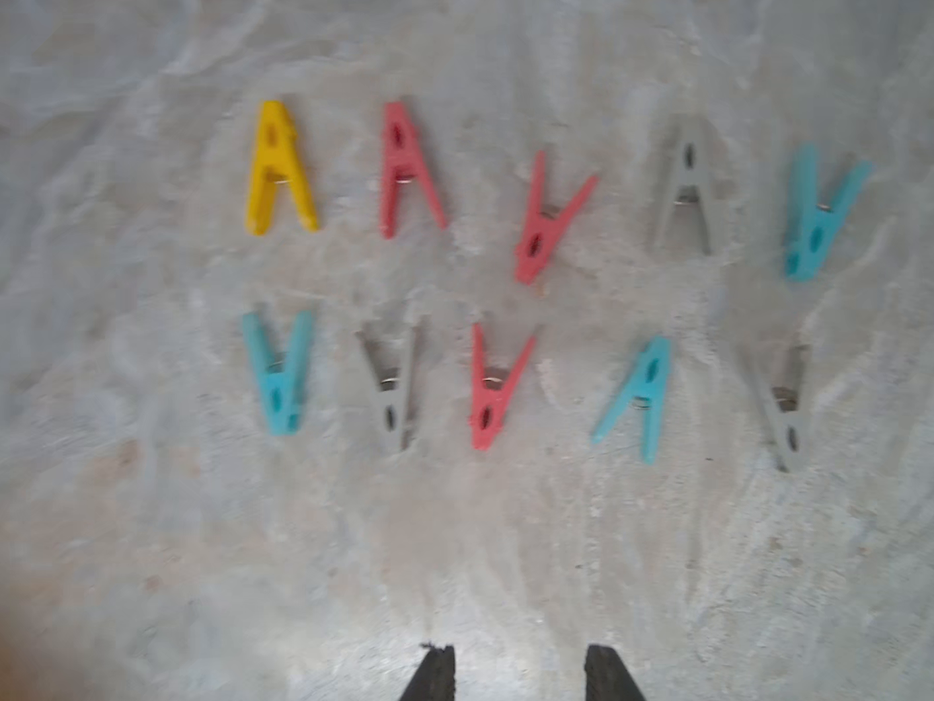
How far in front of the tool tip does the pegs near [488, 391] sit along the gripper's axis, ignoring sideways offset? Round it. 13 centimeters forward.
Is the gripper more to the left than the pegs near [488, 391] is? no
